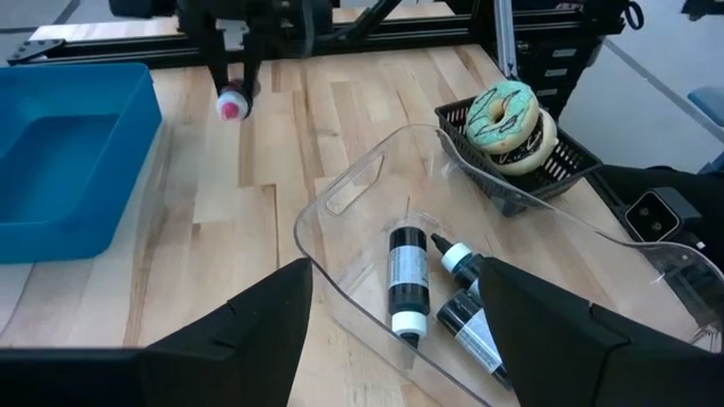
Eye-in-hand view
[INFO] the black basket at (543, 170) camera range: 0.425 metres
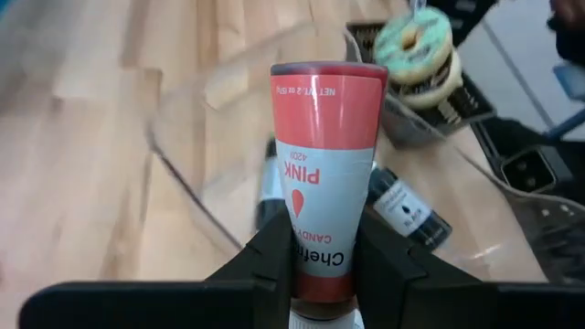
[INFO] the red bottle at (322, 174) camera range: 0.075 metres
